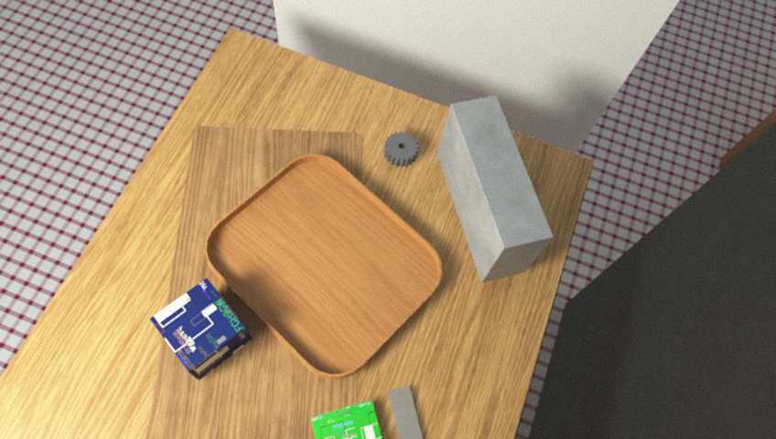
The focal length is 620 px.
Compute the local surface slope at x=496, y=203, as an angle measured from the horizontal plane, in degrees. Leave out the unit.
0
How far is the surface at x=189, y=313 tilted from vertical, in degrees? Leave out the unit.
90
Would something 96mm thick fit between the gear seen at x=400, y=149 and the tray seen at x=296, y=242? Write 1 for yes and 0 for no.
0
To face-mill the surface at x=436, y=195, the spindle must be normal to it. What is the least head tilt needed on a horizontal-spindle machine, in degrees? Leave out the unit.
90
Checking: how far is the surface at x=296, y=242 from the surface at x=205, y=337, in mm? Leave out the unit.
200
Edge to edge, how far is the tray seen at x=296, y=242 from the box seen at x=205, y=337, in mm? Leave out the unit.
17
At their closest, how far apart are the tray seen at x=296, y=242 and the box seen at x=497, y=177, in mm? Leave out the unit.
55
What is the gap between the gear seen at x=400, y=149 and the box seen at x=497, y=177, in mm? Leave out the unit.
32
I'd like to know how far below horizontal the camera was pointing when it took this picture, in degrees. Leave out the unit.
65
